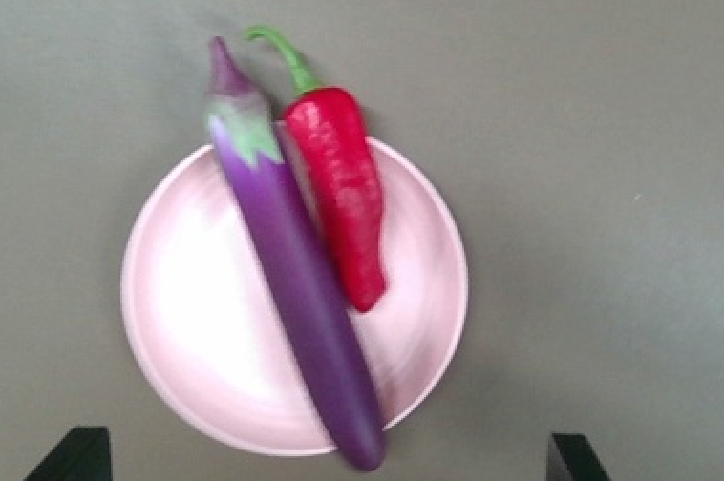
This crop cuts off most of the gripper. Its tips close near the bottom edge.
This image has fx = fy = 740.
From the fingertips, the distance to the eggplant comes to 240 mm.
